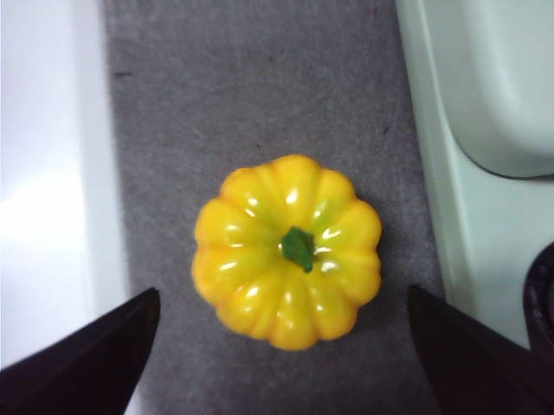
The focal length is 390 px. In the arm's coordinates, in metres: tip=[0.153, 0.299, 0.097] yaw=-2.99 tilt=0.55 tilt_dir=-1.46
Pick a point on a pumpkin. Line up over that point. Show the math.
Pumpkin: pixel (287, 251)
Going straight down, the gripper lands at: (284, 295)
Error right in the image ≈ 0.001 m
Error up in the image ≈ 0.017 m
Image right, in the arm's axes = (cos(yaw), sin(yaw)) = (cos(-2.99), sin(-2.99)) = (-0.989, -0.151)
Image up, in the arm's axes = (-sin(yaw), cos(yaw)) = (0.151, -0.989)
Move = error right * image right + error up * image up = 0.001 * (-0.989, -0.151) + 0.017 * (0.151, -0.989) = (0.002, -0.017) m
Target = tip + move = (0.153, 0.299) + (0.002, -0.017) = (0.155, 0.282) m
Distance to move = sqrt(0.002^2 + (-0.017)^2) = 0.017 m
Lined up already (within 0.02 m)? 0.017 < 0.02, so yes
